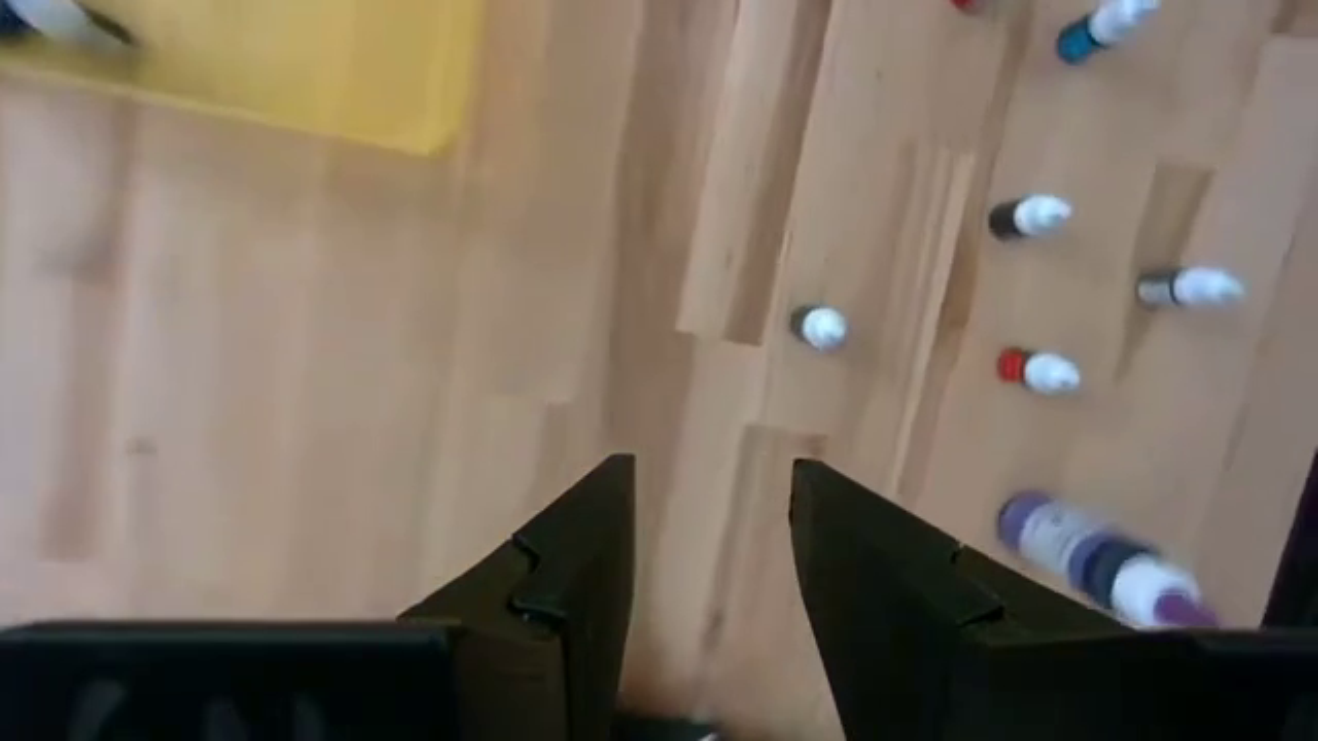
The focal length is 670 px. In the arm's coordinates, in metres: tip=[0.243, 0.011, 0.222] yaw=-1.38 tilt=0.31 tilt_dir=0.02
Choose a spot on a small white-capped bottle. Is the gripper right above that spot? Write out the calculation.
Small white-capped bottle: at (1183, 287)
Where the gripper would land: (662, 393)
Offset right in the image ≈ 0.245 m
Offset up in the image ≈ 0.052 m
Image right, in the arm's axes = (cos(yaw), sin(yaw)) = (cos(-1.38), sin(-1.38)) = (0.190, -0.982)
Image up, in the arm's axes = (-sin(yaw), cos(yaw)) = (0.982, 0.190)
Move = offset right · image right + offset up · image up = 0.245 · (0.190, -0.982) + 0.052 · (0.982, 0.190) = (0.098, -0.231) m
Goal = tip + move = (0.243, 0.011) + (0.098, -0.231) = (0.341, -0.220) m
Length of the move = √(0.098² + (-0.231)²) = 0.251 m
Lined up (within 0.02 m)? 0.251 ≥ 0.02, so no
